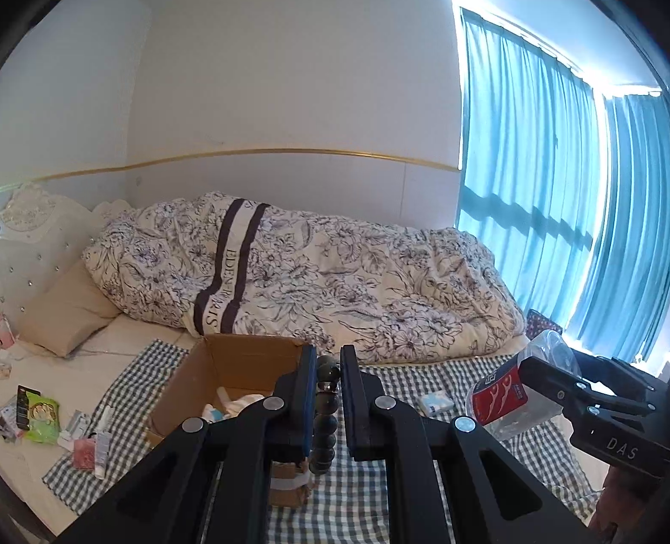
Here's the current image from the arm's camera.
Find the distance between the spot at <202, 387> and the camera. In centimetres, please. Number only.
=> 43.3
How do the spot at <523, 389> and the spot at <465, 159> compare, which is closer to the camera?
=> spot at <523, 389>
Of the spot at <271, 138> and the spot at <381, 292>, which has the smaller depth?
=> spot at <381, 292>
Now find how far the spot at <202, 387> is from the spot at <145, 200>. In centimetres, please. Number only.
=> 144.1
